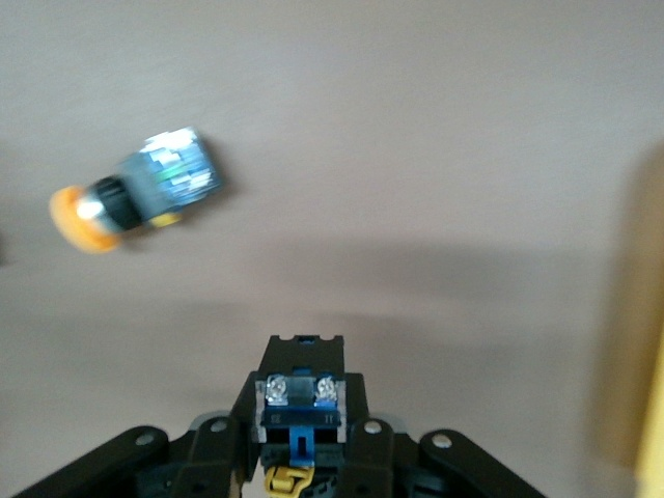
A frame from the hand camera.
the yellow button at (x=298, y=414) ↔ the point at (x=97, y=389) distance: 188 mm
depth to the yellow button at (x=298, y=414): 133 mm
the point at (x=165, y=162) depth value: 201 mm
